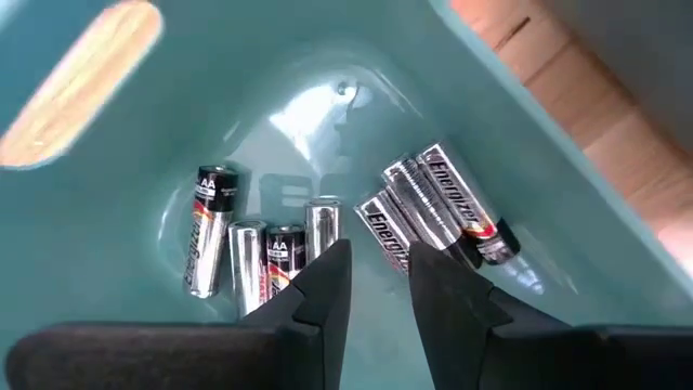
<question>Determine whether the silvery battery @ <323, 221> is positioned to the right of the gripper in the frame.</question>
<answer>No.</answer>
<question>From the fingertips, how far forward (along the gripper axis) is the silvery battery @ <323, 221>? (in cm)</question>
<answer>About 1.8 centimeters.</answer>
